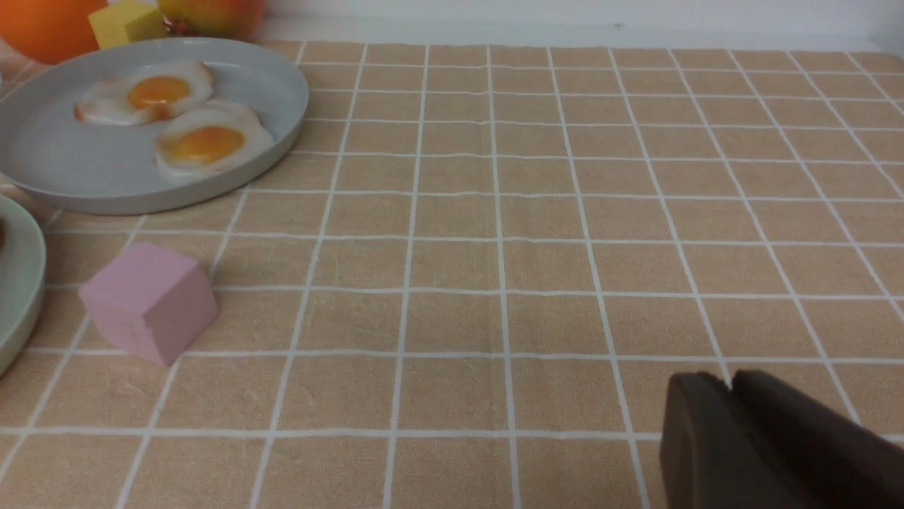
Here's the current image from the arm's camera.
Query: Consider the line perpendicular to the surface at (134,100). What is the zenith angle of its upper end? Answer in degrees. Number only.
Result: 9
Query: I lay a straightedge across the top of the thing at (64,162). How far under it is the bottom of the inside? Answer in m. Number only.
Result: 0.018
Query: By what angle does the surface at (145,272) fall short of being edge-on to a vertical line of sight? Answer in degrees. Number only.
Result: 89
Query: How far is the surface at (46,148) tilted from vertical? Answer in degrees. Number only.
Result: 84
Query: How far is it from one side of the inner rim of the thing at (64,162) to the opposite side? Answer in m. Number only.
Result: 0.179
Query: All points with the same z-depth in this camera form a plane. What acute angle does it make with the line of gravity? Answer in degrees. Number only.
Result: 43
